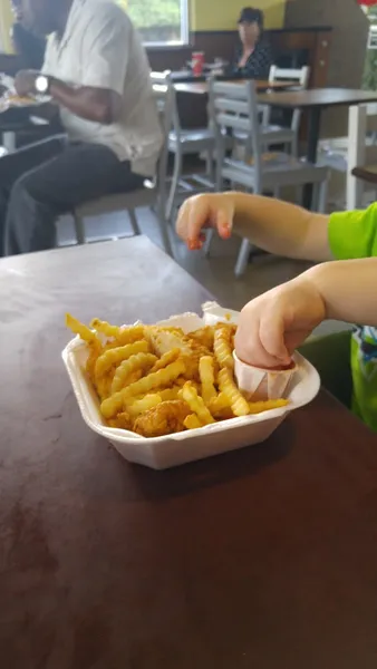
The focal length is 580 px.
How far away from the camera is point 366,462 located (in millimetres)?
542

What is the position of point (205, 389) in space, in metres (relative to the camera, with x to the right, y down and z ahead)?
(0.02, 0.05, 0.56)

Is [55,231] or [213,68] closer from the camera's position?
[55,231]

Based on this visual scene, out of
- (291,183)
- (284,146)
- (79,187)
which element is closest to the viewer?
(79,187)

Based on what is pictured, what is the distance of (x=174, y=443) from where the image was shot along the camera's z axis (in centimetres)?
51

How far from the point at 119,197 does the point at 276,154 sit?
127cm

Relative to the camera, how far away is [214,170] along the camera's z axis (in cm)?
363

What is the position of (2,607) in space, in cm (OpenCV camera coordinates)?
(-13, 20, 42)

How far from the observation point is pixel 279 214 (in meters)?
0.93

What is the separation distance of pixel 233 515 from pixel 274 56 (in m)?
5.49

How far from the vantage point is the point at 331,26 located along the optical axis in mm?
5246

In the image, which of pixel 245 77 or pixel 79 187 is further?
pixel 245 77

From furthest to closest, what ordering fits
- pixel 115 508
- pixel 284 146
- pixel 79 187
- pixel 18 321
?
1. pixel 284 146
2. pixel 79 187
3. pixel 18 321
4. pixel 115 508

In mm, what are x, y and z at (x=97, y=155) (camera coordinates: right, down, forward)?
(-343, -675, 2197)

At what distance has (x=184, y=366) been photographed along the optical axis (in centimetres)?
58

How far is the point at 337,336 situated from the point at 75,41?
5.47 ft

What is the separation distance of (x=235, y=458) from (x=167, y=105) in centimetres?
214

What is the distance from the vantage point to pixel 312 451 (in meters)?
0.56

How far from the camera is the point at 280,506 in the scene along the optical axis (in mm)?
498

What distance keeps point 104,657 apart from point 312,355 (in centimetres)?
67

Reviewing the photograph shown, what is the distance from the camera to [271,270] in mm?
2795

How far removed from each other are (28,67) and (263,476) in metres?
2.21
